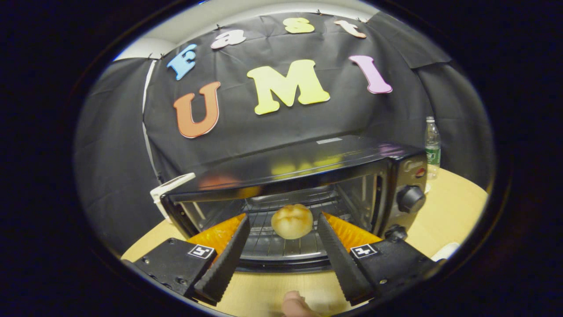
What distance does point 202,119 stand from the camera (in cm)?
60.0

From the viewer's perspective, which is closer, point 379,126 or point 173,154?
point 379,126

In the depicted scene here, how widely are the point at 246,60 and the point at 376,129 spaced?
777 millimetres

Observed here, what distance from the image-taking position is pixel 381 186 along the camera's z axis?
12.9 cm

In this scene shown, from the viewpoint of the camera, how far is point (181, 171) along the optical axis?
2.135 feet

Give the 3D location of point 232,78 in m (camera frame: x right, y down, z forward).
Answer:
(-0.251, -0.477, 0.566)

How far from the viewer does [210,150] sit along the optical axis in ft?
2.041

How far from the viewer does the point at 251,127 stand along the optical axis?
59.9 centimetres

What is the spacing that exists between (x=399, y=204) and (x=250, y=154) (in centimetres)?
58.5

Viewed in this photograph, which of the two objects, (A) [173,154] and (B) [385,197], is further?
(A) [173,154]

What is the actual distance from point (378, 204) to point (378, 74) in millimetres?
794

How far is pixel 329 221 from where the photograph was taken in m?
0.129

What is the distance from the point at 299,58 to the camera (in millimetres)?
538

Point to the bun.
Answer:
(292, 220)

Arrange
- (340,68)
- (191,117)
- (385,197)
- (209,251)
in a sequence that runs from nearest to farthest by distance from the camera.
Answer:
(209,251)
(385,197)
(340,68)
(191,117)

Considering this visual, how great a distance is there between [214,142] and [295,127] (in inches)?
15.19

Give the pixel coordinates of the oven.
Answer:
(308, 171)

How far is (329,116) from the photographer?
56.9cm

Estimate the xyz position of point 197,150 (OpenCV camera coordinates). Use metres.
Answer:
(-0.434, -0.063, 0.625)
